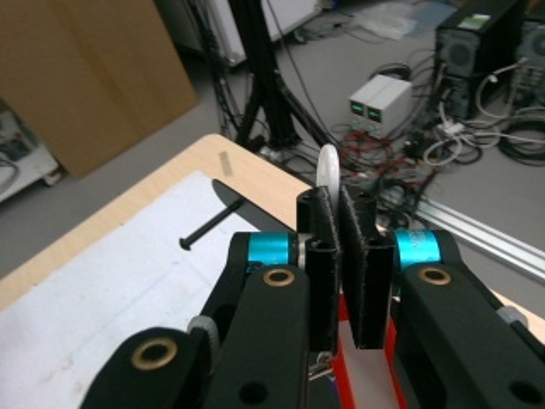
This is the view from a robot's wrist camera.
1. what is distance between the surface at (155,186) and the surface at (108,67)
About 1375mm
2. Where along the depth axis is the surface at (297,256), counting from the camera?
About 88mm
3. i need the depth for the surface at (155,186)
About 607mm
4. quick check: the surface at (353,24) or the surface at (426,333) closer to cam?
The surface at (426,333)
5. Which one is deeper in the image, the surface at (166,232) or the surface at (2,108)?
The surface at (2,108)
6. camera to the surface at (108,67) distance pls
About 1715mm
